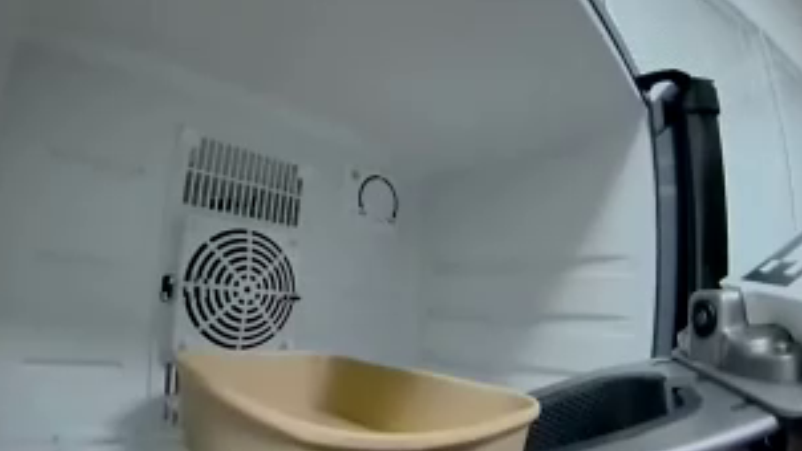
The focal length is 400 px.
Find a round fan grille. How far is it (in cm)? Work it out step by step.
Position in the image: (237, 279)
Opposite edges: (183, 300), (293, 278)
Apparent size = √((293 − 183)² + (300 − 278)²) = 112 px
True size ≈ 7.8 cm
Distance = focal length × true size ÷ apparent size = 400 × 7.8 ÷ 112 = 27.9 cm
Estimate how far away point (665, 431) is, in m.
0.112
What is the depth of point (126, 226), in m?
0.221
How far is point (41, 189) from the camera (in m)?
0.188
